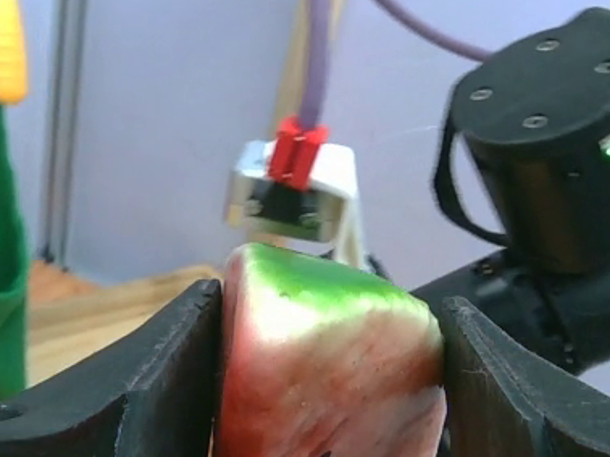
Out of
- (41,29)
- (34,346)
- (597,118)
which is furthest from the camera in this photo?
(41,29)

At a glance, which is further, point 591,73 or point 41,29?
point 41,29

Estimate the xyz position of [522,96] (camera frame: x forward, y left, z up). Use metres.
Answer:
(0.186, -0.065, 0.040)

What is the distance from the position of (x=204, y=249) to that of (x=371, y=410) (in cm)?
74.5

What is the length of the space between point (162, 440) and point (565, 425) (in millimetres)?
58

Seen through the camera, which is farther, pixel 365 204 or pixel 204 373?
pixel 365 204

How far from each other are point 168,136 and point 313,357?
0.74 metres

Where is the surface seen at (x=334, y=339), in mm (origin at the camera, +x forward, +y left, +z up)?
(112, -5, -20)

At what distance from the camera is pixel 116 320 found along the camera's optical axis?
77.7cm

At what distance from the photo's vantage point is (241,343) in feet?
0.35

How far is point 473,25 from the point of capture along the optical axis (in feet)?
2.07

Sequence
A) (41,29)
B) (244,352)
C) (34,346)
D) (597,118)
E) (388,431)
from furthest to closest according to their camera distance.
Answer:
1. (41,29)
2. (34,346)
3. (597,118)
4. (388,431)
5. (244,352)

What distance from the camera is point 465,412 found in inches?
4.64

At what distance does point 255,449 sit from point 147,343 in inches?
1.03

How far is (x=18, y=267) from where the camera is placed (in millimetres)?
338

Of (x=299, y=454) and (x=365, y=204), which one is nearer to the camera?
(x=299, y=454)

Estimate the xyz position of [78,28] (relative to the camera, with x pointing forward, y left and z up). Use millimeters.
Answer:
(803, 284, 252)

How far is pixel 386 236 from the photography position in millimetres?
752

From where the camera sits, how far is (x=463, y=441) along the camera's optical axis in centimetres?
11.9

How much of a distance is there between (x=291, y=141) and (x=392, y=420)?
113 mm

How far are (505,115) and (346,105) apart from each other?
54.5 centimetres

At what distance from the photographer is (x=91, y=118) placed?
848mm

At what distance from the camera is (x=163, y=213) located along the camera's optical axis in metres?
0.86
